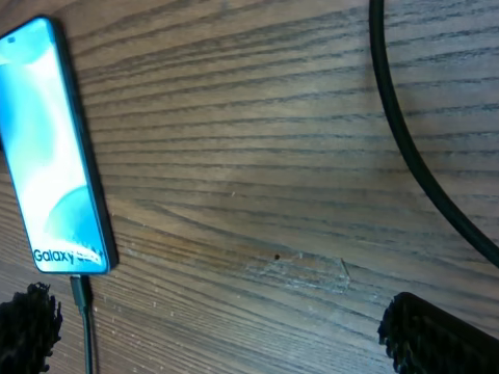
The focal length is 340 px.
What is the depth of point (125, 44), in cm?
18.0
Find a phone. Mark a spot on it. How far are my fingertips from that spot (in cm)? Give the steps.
Where the fingertips would meet: at (228, 309), depth ≈ 9.5 cm
Phone: at (29, 77), depth ≈ 19.8 cm
Forward = object depth - fingertip depth = 19.8 - 9.5 = 10.3 cm
Right of the fingertips ≈ -11.7 cm
Down from the fingertips ≈ -9.9 cm
Total distance = sqrt(forward^2 + right^2 + down^2) = sqrt(10.3^2 + (-11.7)^2 + (-9.9)^2) = 18.5 cm
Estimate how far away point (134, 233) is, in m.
0.203
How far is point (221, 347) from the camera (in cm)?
19.2
